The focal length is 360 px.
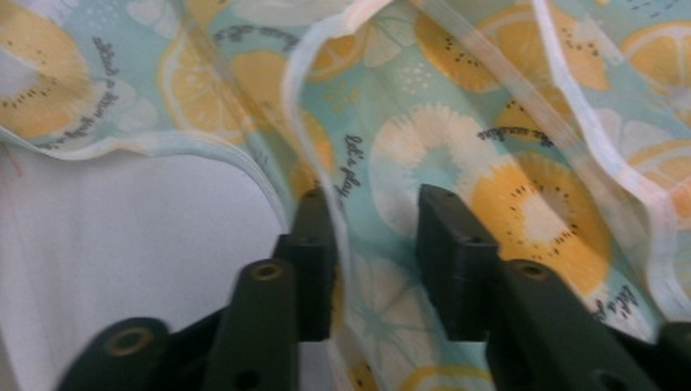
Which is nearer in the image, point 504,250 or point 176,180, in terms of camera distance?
point 504,250

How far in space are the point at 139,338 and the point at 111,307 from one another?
0.208 ft

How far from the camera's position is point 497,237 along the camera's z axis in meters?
0.097

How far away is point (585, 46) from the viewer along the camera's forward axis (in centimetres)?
11.9

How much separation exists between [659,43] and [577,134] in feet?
0.192

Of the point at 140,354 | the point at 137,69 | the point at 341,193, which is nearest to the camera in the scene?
the point at 140,354

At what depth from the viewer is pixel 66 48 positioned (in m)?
0.120

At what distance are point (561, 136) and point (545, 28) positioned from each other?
1.44 inches

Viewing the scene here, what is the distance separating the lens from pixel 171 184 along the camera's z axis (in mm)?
120

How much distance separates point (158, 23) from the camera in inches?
4.89

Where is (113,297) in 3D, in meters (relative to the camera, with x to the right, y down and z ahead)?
(-0.071, 0.031, 0.108)

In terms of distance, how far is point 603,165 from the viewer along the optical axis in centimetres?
9.0

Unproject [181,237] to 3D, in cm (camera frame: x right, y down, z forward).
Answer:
(-5.2, 1.3, 11.3)

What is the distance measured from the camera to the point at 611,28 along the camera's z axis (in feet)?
0.399

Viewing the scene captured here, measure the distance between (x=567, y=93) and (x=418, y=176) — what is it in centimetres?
4.7

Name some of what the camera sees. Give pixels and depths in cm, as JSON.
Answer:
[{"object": "tote bag", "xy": [506, 123], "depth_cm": 11.8}]

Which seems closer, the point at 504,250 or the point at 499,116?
the point at 504,250

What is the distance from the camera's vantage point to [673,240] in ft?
0.327
